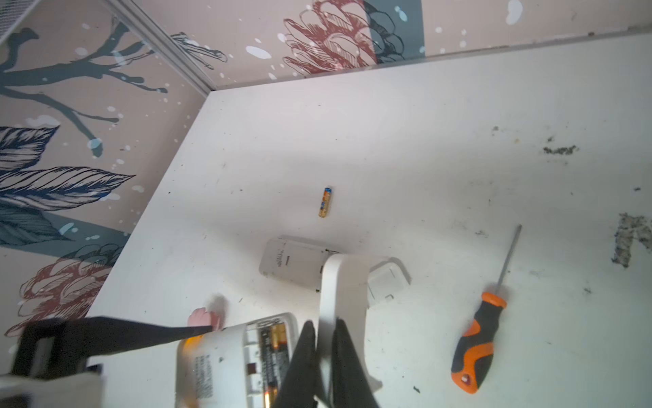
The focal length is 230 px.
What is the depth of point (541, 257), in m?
0.21
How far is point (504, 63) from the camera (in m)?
0.30
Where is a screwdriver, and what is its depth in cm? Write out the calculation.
Pixel: (474, 352)
Edges: (462, 389), (508, 252)
Size in the image = √((508 − 462)² + (389 − 252)²) = 145 px
Actual size ≈ 12.5 cm
Distance = focal length × actual size / size in the image = 230 × 12.5 / 145 = 19.8 cm
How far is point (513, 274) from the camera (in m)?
0.22
